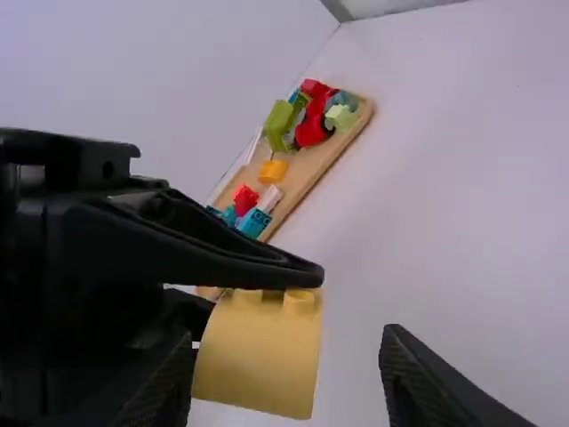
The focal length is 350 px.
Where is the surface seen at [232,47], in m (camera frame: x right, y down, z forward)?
(-0.109, -0.350, 0.714)

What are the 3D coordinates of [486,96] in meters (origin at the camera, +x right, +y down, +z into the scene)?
(0.180, -0.109, 0.310)

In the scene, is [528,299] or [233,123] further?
[233,123]

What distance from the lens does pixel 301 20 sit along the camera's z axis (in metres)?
0.727

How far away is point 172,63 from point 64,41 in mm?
189

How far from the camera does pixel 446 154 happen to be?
310 mm

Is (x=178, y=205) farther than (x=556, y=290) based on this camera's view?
No

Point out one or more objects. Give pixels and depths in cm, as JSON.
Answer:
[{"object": "yellow block", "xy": [259, 360], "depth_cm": 9.6}]

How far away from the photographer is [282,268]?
114 millimetres

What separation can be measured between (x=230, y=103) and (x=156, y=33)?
191mm

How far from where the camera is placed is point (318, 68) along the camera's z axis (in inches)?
27.78

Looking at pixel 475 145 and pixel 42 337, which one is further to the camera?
pixel 475 145

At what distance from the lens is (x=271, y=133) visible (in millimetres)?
543

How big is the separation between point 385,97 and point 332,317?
290 millimetres

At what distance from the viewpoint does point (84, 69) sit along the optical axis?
65.9 cm

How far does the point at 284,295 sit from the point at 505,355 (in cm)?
15.8

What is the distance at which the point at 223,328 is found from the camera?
100 millimetres

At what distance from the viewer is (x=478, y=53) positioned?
350 millimetres
